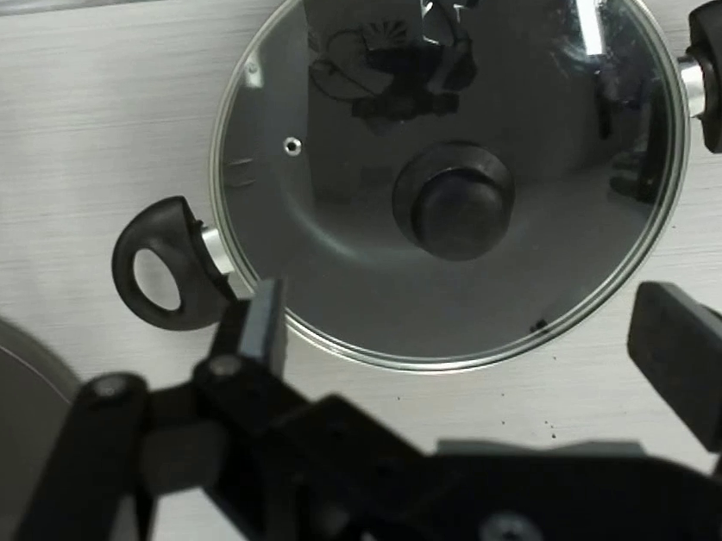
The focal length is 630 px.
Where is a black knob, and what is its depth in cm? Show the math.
Position in the image: (453, 189)
Opposite edges: (394, 191), (510, 210)
Size in pixels = √((510 − 394)² + (210 − 191)²) = 118 px
Physical size ≈ 5.6 cm
Depth = focal length × physical size ÷ size in pixels = 630 × 5.6 ÷ 118 = 29.9 cm
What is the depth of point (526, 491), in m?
0.089
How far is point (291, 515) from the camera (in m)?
0.097
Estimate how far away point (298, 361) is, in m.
0.527
